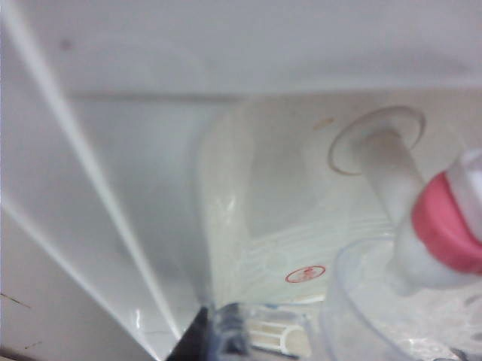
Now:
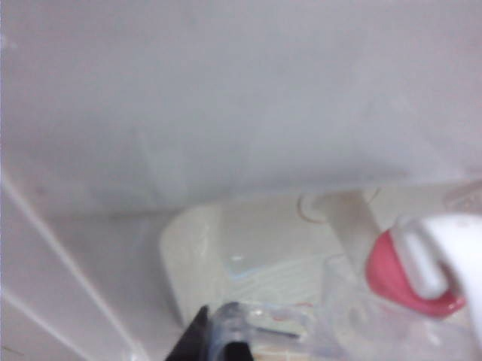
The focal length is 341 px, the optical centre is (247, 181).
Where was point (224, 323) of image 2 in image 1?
moved
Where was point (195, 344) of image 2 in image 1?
on the gripper
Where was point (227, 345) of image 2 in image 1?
on the gripper
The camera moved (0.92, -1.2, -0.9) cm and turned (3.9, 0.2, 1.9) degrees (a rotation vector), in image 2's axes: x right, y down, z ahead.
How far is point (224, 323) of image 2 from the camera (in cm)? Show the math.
In image 1: it moved, so can't triangulate
Estimated depth ≈ 8.9 cm
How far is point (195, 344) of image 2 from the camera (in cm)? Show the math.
In image 1: it moves with the camera, so can't triangulate
Estimated depth ≈ 8.1 cm
